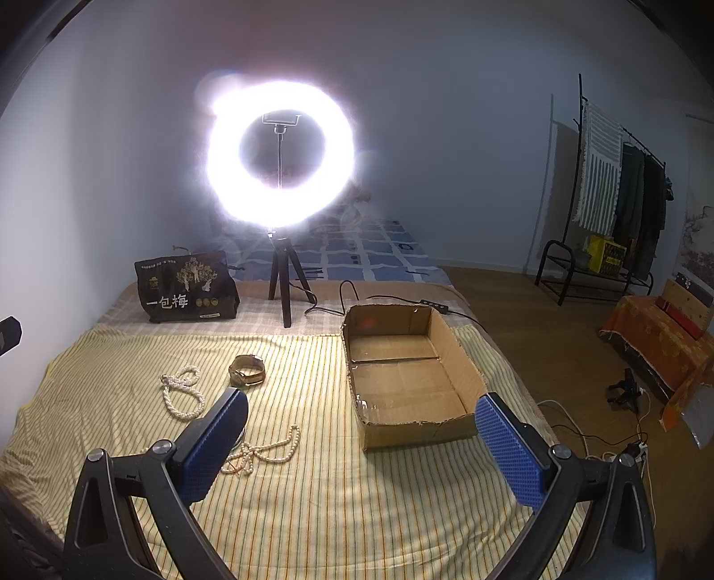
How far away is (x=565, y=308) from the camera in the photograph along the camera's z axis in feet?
4.789

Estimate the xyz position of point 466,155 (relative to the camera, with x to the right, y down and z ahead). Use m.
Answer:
(0.728, -1.047, 1.552)

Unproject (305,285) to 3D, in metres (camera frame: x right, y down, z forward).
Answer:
(-0.124, -0.057, 0.623)

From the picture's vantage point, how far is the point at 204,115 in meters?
0.889

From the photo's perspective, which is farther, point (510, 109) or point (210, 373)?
point (510, 109)

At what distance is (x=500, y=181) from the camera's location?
163.7 cm

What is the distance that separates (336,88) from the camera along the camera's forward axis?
1.307 m

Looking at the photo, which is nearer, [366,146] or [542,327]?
[542,327]

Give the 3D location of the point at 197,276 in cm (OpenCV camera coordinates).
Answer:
(-34.0, -7.2, 50.7)

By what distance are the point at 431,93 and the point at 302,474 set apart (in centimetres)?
199.4

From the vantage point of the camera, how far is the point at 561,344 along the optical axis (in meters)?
1.110

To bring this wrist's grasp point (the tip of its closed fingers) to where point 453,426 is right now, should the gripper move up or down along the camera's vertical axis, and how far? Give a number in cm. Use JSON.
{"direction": "down", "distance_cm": 10.1}

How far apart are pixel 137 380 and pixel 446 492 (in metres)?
0.507

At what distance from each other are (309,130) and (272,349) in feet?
1.327

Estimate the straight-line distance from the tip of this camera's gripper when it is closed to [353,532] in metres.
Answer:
0.211

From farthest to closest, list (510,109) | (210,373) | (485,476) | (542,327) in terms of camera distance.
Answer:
(510,109) > (542,327) > (210,373) > (485,476)

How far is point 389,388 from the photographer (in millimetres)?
405

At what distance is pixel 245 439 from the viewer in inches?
12.17

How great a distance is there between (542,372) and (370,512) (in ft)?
3.356

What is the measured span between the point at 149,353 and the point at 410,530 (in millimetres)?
529

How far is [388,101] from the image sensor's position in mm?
1369

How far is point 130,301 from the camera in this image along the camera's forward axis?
22.73 inches

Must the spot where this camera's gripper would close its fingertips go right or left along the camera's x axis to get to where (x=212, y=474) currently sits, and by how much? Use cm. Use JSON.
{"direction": "left", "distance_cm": 5.0}

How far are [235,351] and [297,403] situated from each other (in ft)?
0.567

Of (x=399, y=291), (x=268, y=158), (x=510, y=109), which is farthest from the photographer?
(x=510, y=109)

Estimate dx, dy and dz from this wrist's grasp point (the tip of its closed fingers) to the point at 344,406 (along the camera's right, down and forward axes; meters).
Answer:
(-0.021, 0.099, 0.245)

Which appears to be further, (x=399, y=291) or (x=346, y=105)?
(x=346, y=105)
